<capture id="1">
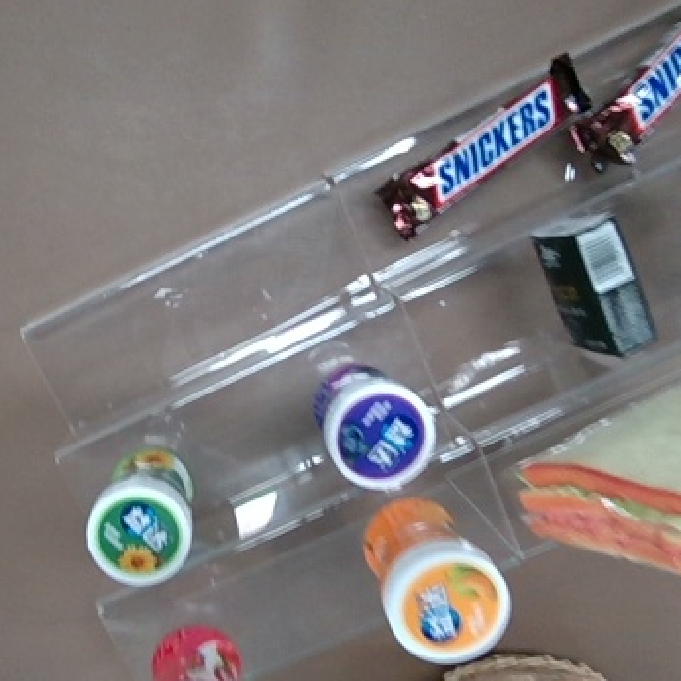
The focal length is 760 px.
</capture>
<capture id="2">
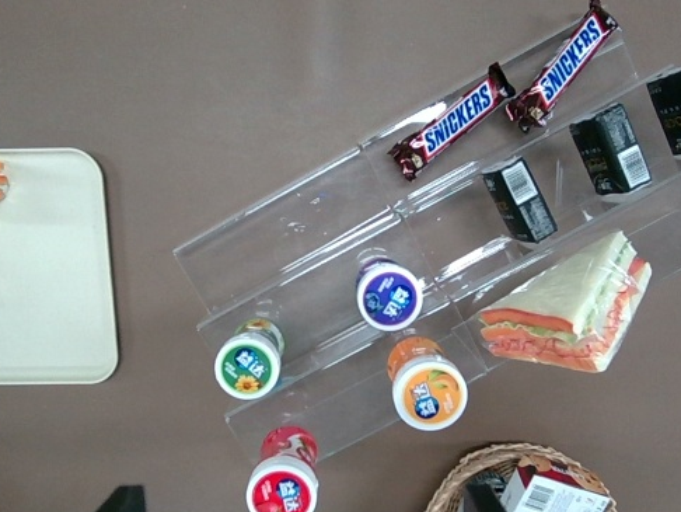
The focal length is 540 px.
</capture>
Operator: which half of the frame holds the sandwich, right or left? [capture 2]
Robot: right
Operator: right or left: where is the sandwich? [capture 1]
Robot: right
